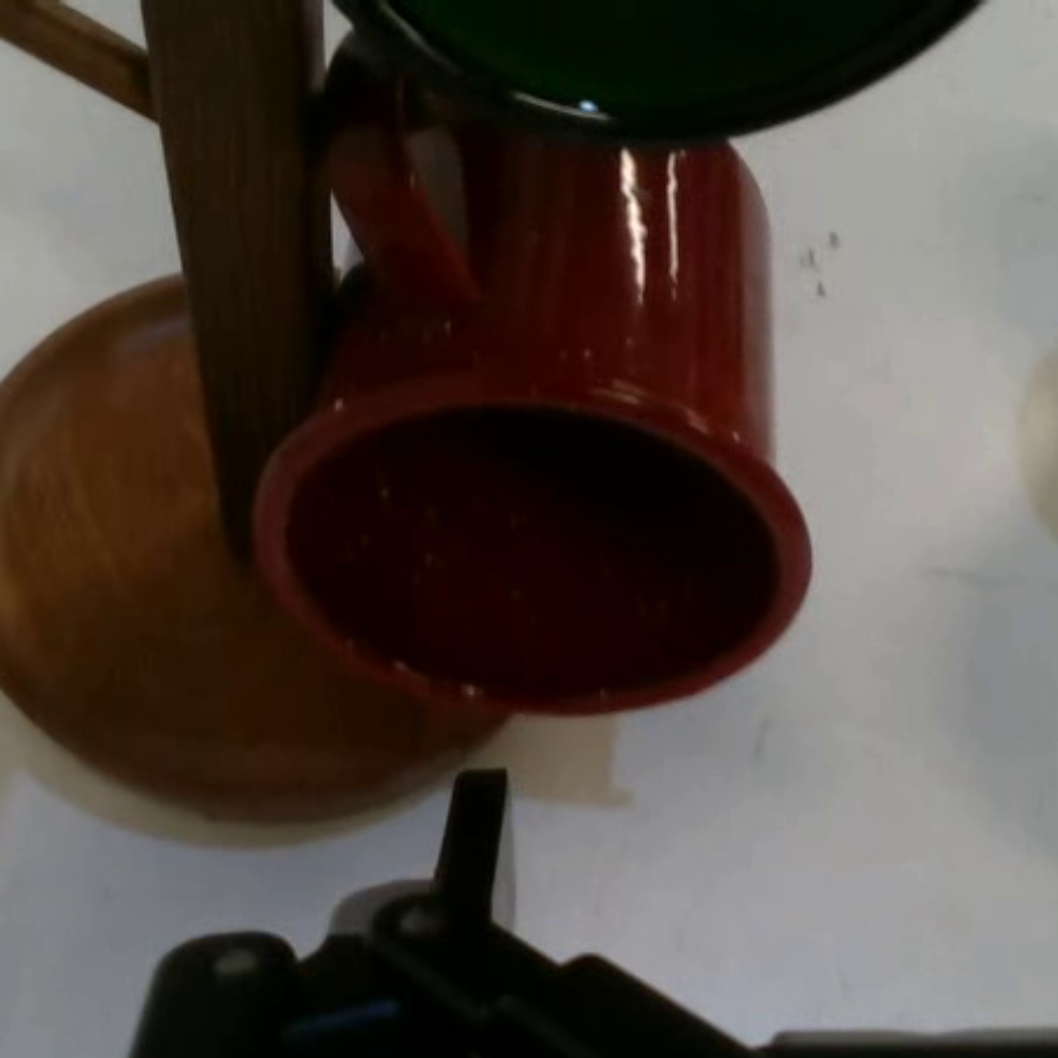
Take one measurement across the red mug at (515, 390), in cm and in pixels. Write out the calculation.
Actual span ≈ 7.6 cm
Opposite edges: (331, 360), (771, 433)
Apparent span = √((771 - 331)² + (433 - 360)²) = 446 px
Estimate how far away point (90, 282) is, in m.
0.388
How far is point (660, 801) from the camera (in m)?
0.327
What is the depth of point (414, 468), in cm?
31.2
